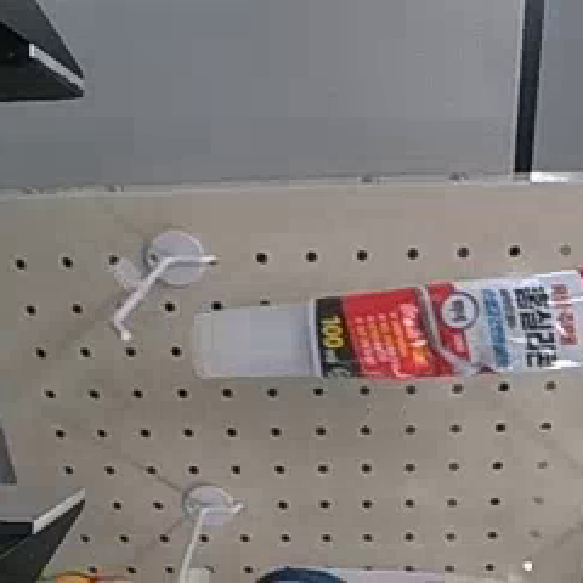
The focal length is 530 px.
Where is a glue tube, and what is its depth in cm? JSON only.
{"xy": [533, 321], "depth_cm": 20.8}
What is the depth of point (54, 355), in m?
0.33
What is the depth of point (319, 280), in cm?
30.7
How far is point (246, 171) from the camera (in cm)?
31.3
